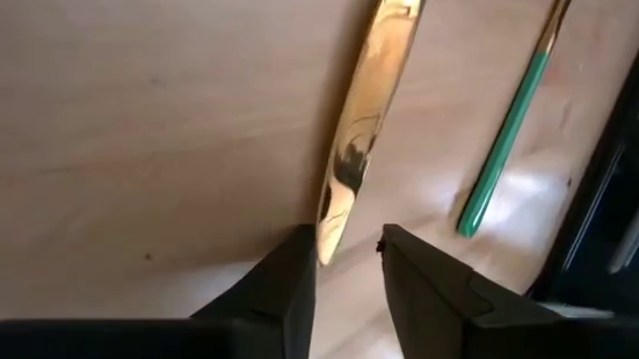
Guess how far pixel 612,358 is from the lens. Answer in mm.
About 36 millimetres.

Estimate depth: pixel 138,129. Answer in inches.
About 2.5 inches.

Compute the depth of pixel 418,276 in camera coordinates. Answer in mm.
About 75 millimetres.

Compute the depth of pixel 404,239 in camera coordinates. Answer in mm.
About 91 millimetres.

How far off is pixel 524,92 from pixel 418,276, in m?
About 0.149 metres.

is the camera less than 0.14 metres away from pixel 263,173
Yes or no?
Yes.

